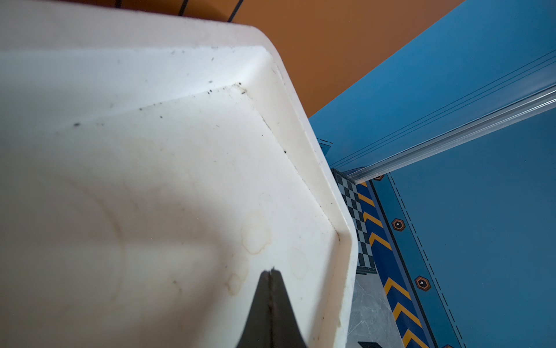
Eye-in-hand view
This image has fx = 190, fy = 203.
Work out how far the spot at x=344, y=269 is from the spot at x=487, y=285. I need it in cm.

approximately 75.5 centimeters

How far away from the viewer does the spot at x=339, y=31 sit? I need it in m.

approximately 0.207 meters

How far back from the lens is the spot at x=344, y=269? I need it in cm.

approximately 16.9 centimeters

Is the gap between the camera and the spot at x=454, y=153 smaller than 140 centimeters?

yes

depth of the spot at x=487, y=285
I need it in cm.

approximately 58.4 centimeters

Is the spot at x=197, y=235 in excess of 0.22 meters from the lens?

no

